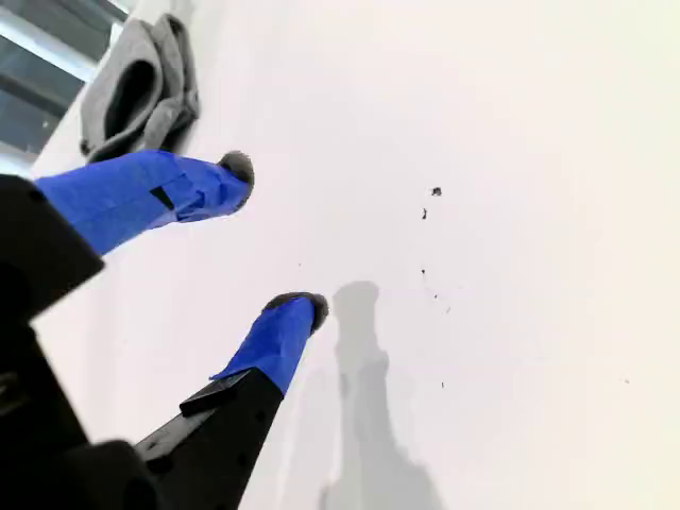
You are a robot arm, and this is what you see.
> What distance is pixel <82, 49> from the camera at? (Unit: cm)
Looks like 293.4 cm.
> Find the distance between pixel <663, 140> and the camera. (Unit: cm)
About 12.1 cm from the camera.
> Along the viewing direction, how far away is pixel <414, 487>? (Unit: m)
The depth is 0.132 m.
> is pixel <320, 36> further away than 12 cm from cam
yes
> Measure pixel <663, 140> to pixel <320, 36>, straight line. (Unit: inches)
Approximately 7.9 in.
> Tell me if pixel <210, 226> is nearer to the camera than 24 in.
yes
